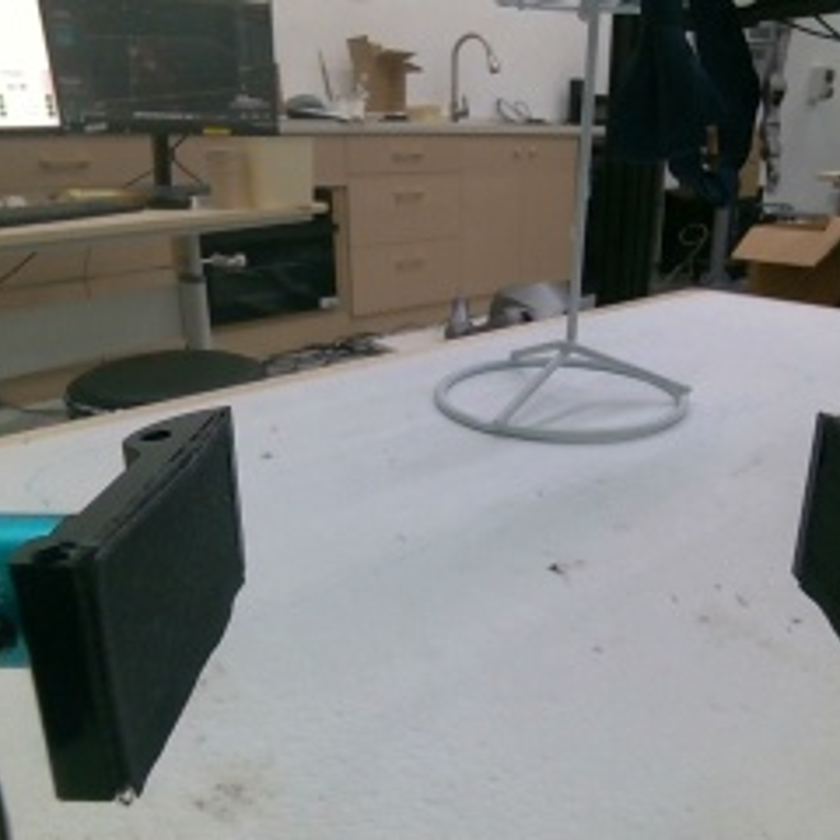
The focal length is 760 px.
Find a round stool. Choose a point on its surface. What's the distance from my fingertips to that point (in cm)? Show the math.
Where the fingertips would meet: pixel (514, 462), depth ≈ 11.2 cm
Round stool: pixel (169, 376), depth ≈ 122.3 cm
Ahead = object depth − fingertip depth = 122.3 − 11.2 = 111.1 cm
Right of the fingertips ≈ -45.0 cm
Down from the fingertips ≈ -7.2 cm
Total distance = √(ahead² + right² + down²) = √(111.1² + (-45.0)² + (-7.2)²) = 120.1 cm
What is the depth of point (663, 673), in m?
0.20
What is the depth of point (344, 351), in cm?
294.4
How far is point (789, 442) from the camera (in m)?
0.36
